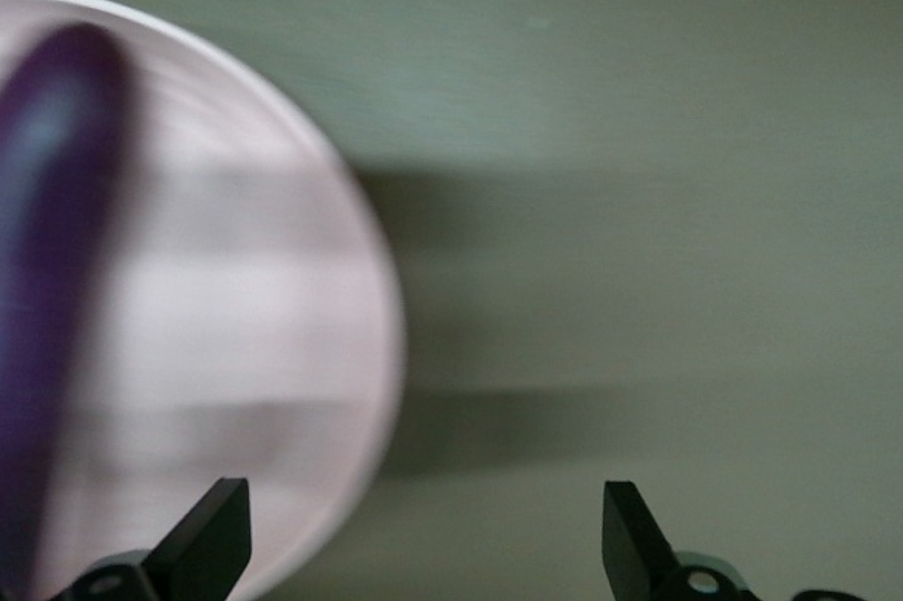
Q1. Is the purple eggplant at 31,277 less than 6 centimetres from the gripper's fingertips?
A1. no

